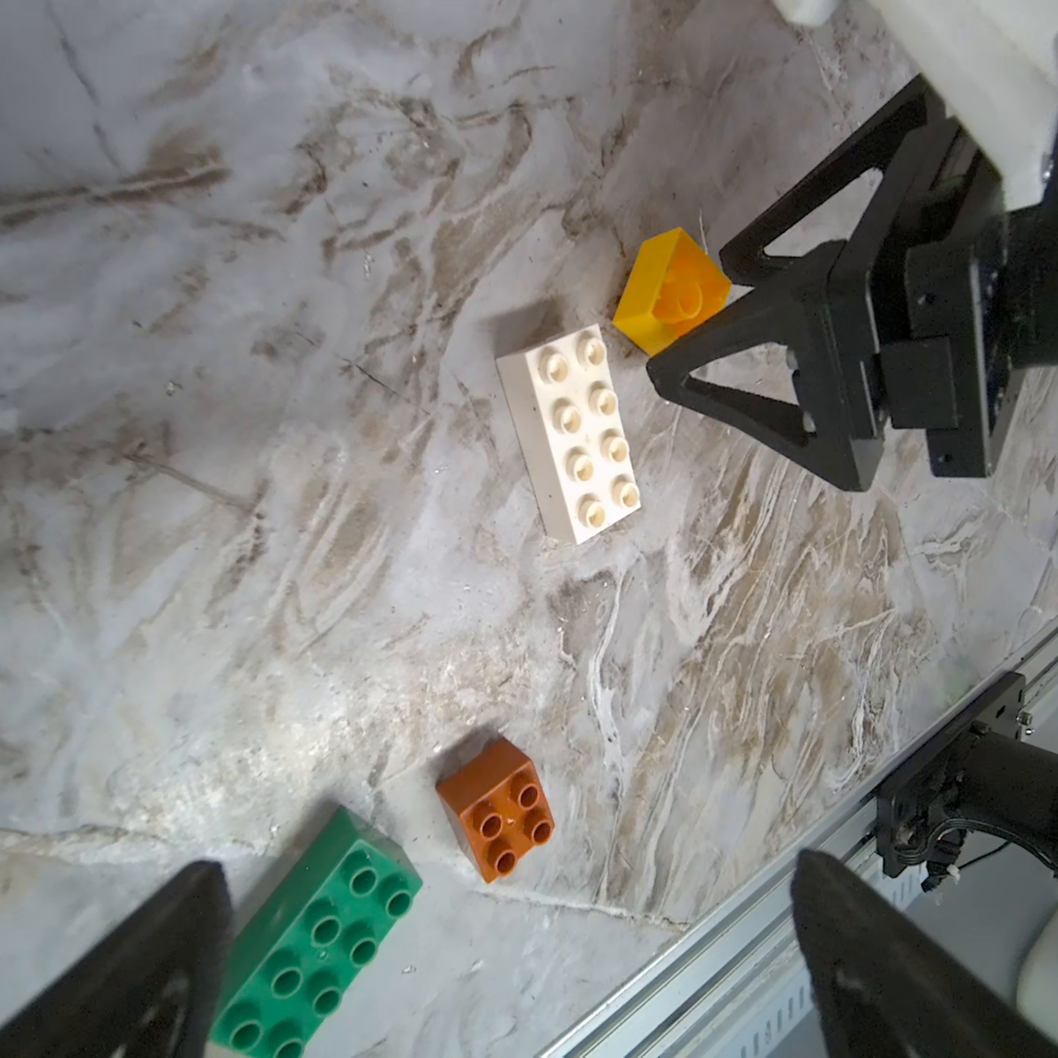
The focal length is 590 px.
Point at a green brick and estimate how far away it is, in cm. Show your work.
Pixel: (306, 945)
Edge pixels: (259, 910), (354, 979)
Apparent size = √((354 − 259)² + (979 − 910)²) = 117 px
True size ≈ 3.6 cm
Depth = focal length × true size ÷ apparent size = 590 × 3.6 ÷ 117 = 18.2 cm
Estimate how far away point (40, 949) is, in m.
0.16
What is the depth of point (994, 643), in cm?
45.9
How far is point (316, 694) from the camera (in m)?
0.19
